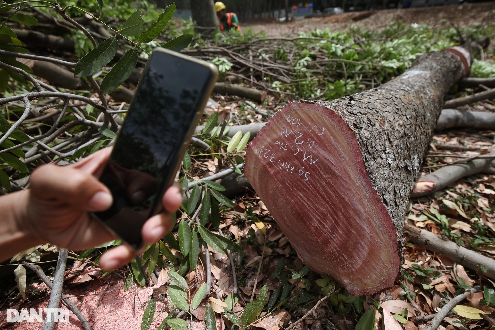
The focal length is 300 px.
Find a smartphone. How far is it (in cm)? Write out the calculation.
Pixel: (153, 140)
Endpoints: (117, 236), (186, 57)
Apparent span = sqrt((186 - 117)^2 + (236 - 57)^2) = 192 px
Physical span ≈ 14.5 cm
Distance from the camera = focal length * physical span / apparent span = 300 * 14.5 / 192 = 22.7 cm
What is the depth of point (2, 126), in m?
0.336
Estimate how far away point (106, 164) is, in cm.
22.7
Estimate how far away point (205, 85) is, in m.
0.217
